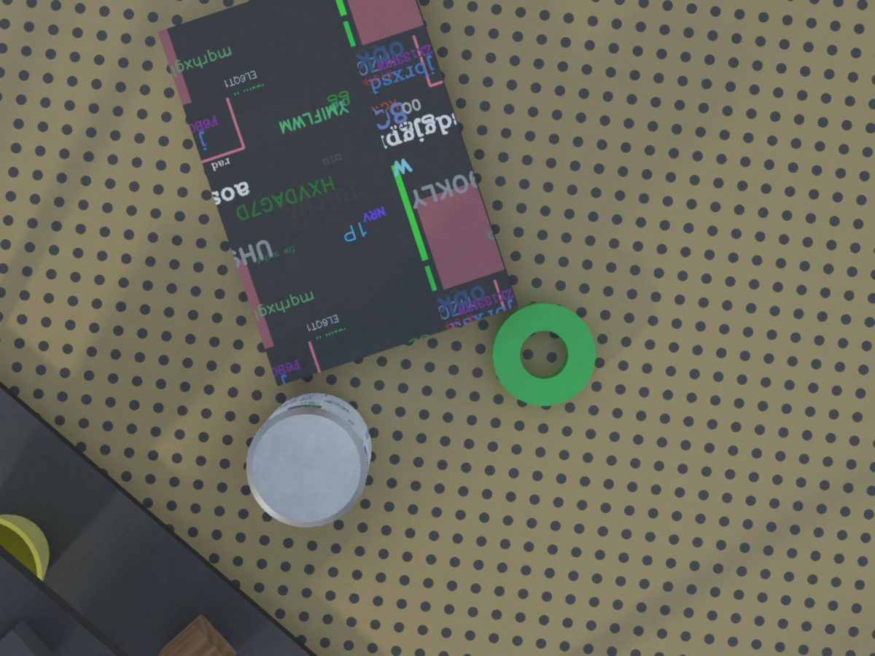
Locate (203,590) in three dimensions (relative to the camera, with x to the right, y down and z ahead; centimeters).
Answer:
(-15.5, 17.4, 115.2)

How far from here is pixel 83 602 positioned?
115.1 centimetres

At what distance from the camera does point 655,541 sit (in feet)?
3.836

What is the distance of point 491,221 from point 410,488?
0.187 m

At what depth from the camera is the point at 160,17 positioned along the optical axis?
45.22 inches

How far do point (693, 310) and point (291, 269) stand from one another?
27.0 centimetres

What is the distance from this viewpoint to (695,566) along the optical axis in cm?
117.0

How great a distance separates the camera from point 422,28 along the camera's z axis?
1.118 metres

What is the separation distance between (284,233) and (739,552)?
14.71 inches

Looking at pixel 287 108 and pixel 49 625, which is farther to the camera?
pixel 287 108

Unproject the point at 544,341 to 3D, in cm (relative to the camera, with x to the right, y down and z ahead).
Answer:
(7.2, 0.9, 116.2)

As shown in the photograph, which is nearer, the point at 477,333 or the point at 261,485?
the point at 261,485

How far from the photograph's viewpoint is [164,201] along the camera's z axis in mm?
1154

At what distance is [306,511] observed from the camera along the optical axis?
1.054 meters

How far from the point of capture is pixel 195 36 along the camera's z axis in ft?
3.663

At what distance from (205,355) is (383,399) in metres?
0.123

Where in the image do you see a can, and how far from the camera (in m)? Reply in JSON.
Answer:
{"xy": [310, 461], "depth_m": 1.053}

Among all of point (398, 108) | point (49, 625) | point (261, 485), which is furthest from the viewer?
point (398, 108)
